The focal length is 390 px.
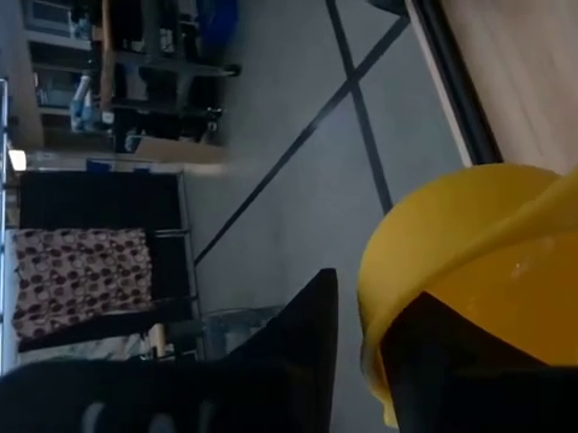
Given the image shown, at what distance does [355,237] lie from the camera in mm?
1931

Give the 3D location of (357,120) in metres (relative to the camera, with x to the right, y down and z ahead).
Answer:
(0.335, -0.466, 1.883)

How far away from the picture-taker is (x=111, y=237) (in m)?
2.662

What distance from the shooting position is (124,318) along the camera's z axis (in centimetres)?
256.5

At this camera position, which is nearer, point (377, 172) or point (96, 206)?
point (377, 172)

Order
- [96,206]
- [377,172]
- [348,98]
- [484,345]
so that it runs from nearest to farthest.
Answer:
[484,345], [377,172], [348,98], [96,206]

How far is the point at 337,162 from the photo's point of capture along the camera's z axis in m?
2.059

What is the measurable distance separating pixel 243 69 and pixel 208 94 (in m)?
0.527

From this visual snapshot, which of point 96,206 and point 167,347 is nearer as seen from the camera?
point 167,347

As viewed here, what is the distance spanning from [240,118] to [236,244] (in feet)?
3.445

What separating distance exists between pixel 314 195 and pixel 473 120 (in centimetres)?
193.1

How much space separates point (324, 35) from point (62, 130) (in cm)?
268.9

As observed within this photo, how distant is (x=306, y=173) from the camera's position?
237.5cm

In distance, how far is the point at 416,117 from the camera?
1554 millimetres

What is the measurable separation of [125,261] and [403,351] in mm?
2804

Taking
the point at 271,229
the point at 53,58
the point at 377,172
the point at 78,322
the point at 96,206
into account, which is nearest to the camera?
the point at 377,172

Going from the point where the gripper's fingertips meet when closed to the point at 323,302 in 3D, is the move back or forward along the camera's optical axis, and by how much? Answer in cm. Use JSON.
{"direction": "back", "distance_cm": 2.8}

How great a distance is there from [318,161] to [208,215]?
1.868 meters

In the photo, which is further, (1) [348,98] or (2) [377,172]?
(1) [348,98]

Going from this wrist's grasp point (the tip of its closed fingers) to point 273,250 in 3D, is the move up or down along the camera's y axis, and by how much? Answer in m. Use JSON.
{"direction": "down", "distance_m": 0.227}

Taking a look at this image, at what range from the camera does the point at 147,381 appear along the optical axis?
0.035 meters

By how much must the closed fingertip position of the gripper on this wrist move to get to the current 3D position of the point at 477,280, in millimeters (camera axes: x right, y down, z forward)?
(40, 1, 12)

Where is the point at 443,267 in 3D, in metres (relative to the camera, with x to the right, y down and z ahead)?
(0.031, 0.010, 0.075)

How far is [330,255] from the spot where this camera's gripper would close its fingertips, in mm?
2066

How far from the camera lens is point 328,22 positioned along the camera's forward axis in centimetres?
211.0

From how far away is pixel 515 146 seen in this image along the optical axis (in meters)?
0.335

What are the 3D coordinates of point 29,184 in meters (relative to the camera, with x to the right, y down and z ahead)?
(-2.203, -0.271, 3.535)
